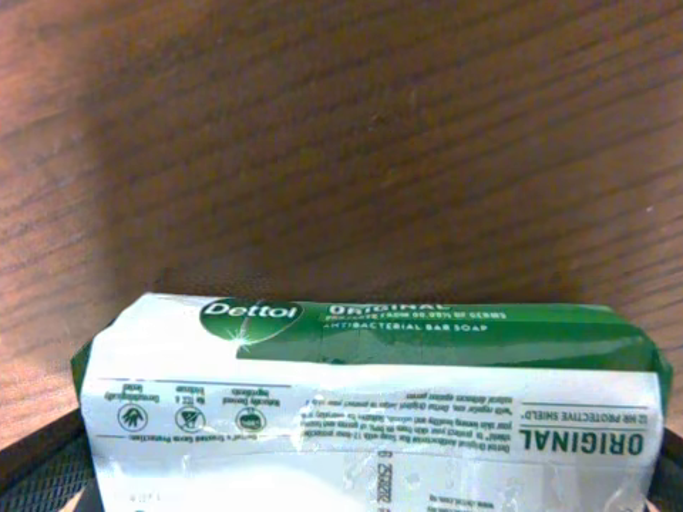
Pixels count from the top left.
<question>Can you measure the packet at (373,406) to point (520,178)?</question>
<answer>About 1.9 inches apart.</answer>
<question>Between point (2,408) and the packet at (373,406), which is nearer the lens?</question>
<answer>The packet at (373,406) is nearer the lens.</answer>
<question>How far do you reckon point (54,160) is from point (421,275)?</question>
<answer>I get 2.8 inches.</answer>
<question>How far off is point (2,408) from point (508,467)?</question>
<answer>It comes to 4.2 inches.</answer>
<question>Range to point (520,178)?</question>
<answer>3.2 inches from the camera.</answer>
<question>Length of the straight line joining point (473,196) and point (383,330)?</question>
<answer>That's roughly 1.2 inches.</answer>
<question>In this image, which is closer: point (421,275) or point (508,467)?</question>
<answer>Point (508,467) is the nearer one.</answer>
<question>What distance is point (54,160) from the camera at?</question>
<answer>Its depth is about 3.4 inches.</answer>
